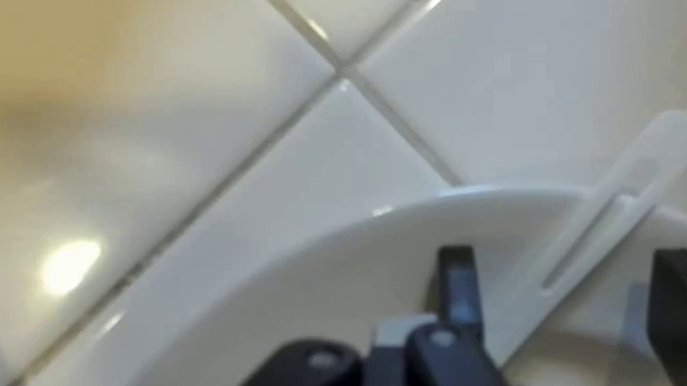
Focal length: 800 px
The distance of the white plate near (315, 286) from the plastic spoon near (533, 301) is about 5.2 cm.
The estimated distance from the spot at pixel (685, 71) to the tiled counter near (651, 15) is 1.7 cm.
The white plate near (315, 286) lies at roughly 17.8 cm from the camera.
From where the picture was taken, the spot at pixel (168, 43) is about 18.8 cm away.
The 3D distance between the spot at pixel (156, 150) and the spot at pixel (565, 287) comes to 10.1 cm.
